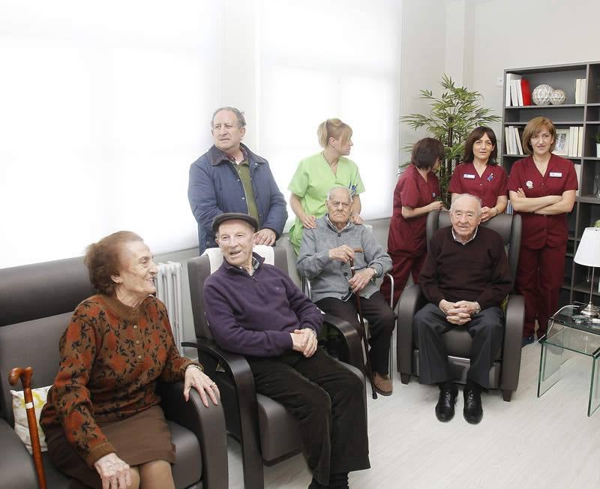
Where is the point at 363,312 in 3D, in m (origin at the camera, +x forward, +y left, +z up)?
(3.24, -0.37, -0.39)

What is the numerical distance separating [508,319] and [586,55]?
9.40 ft

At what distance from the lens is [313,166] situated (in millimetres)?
3688

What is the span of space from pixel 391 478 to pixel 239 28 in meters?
2.80

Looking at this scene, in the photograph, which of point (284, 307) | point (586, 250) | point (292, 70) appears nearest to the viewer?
point (284, 307)

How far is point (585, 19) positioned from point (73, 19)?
4.00 m

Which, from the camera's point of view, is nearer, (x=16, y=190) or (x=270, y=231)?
(x=16, y=190)

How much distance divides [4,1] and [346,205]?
198 cm

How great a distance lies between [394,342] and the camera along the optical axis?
161 inches

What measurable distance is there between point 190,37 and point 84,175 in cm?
108

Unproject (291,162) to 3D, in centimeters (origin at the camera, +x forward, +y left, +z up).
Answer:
(412, 6, 60)

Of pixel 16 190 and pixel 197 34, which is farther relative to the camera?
pixel 197 34

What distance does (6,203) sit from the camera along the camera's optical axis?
8.86 feet

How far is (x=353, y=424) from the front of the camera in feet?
7.39

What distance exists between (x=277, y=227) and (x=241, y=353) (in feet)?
3.71

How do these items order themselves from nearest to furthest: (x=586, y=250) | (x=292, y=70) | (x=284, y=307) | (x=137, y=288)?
(x=137, y=288)
(x=284, y=307)
(x=586, y=250)
(x=292, y=70)

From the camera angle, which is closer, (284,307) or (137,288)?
(137,288)

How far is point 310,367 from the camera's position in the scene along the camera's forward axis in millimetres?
2439

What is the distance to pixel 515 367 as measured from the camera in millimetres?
3018

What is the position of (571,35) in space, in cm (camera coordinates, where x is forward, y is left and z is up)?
(472, -229, 176)

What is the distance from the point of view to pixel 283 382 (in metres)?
2.28

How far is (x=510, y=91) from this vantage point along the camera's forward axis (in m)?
4.80

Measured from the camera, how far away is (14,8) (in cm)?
261
